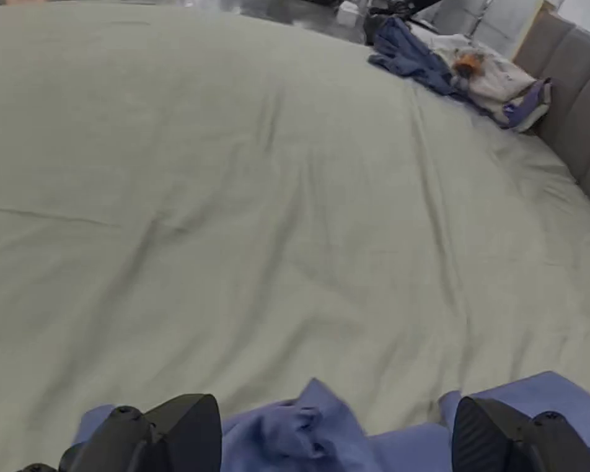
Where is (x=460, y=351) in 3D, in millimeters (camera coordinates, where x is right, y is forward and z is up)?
(148, 282, -105)

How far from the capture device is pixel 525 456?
5.5cm

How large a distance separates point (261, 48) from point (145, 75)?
0.282 metres

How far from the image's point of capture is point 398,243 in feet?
1.178

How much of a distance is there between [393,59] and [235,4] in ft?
8.637

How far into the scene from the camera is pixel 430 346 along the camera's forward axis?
0.918 ft

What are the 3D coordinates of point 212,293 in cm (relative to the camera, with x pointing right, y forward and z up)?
(-6.4, 26.8, -4.4)

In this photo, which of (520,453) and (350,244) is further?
(350,244)

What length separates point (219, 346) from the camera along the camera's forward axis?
0.786 ft

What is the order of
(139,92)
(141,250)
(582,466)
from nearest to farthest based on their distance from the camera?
1. (582,466)
2. (141,250)
3. (139,92)

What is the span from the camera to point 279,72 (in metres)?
0.589

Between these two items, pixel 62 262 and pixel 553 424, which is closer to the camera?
pixel 553 424

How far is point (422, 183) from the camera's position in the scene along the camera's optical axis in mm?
454

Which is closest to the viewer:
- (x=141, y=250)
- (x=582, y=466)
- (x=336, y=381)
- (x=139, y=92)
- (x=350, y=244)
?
(x=582, y=466)

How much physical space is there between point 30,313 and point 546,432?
0.299 meters

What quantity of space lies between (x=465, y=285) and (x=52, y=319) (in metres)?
0.379

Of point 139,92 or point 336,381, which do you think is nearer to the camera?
point 336,381

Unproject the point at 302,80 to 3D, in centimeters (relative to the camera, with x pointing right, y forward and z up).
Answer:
(0.9, 59.0, 27.8)

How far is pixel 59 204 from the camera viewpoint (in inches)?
11.21

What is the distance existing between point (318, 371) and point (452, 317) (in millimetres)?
149

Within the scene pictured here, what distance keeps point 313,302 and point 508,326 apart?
214 millimetres

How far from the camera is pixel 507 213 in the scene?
18.33 inches

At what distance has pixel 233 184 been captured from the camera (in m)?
0.359
